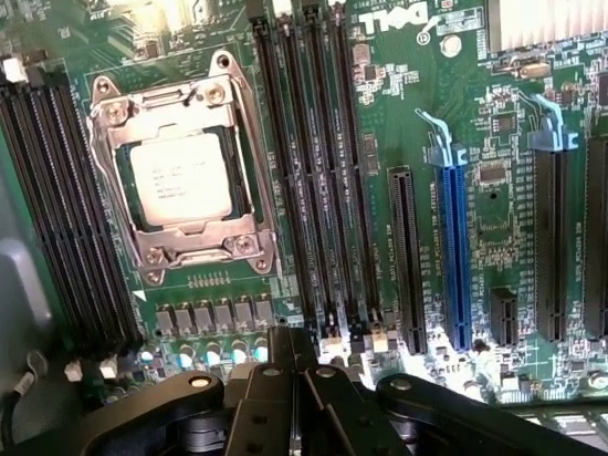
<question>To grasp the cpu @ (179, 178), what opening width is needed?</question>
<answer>4.2 centimeters.</answer>
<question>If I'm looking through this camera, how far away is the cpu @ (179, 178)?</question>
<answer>19.5 centimeters.</answer>
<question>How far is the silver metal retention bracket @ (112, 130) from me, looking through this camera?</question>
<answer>19.4 centimeters.</answer>
